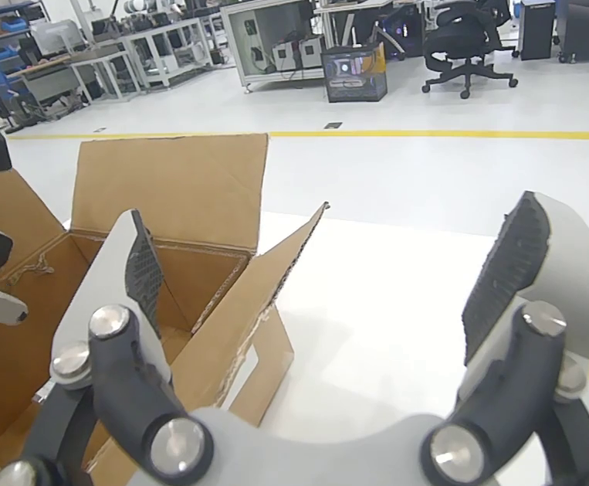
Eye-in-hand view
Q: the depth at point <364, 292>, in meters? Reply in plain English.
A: It's 0.52 metres away.
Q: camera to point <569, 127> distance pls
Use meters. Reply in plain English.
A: Estimated at 1.93 metres.
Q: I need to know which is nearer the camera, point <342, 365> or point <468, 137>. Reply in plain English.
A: Point <342, 365> is closer to the camera.
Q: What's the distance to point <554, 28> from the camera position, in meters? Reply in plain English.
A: Point <554, 28> sits about 2.98 metres away.
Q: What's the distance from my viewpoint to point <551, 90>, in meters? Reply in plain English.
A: 2.38 metres, roughly.
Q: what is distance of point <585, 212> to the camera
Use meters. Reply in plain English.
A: 1.39 metres or so.
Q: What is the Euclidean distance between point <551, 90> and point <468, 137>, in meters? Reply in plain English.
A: Close to 0.97 metres.
